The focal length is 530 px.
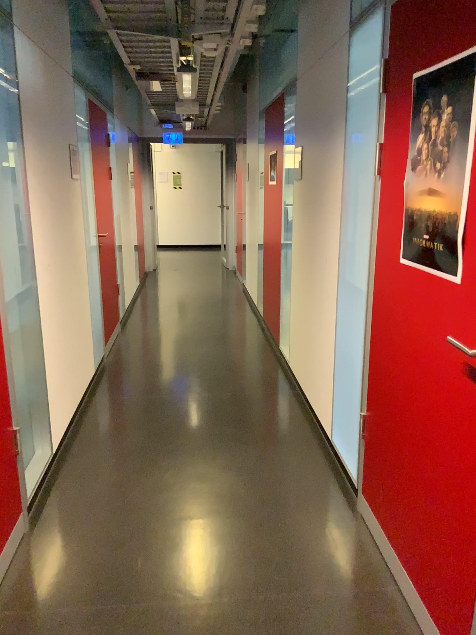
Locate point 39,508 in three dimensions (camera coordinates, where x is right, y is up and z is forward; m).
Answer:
(-0.91, -0.91, 2.42)

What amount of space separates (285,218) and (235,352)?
125 cm

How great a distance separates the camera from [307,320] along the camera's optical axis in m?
3.45

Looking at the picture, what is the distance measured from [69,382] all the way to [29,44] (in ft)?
5.88

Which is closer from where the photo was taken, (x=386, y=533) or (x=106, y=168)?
(x=386, y=533)

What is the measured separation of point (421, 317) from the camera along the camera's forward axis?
5.72 ft

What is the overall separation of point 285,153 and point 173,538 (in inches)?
119

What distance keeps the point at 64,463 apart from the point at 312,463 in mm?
1334

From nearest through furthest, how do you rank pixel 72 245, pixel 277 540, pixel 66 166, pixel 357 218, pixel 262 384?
pixel 277 540, pixel 357 218, pixel 66 166, pixel 72 245, pixel 262 384

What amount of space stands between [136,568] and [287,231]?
297cm

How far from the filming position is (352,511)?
241cm

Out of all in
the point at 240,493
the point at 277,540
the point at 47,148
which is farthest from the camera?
the point at 47,148

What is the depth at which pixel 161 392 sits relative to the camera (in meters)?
3.78

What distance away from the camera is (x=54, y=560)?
2096 mm

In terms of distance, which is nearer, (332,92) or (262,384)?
(332,92)

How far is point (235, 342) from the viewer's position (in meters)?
4.98

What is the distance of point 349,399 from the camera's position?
2543 mm

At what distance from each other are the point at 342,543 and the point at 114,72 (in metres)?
3.64

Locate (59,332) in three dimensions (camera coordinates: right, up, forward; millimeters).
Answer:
(-965, -119, 2869)

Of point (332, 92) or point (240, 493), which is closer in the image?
point (240, 493)

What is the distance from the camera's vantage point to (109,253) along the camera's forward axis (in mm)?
4457

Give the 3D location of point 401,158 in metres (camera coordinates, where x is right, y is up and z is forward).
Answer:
(0.58, 0.53, 1.85)

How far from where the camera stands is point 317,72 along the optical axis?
9.43 ft
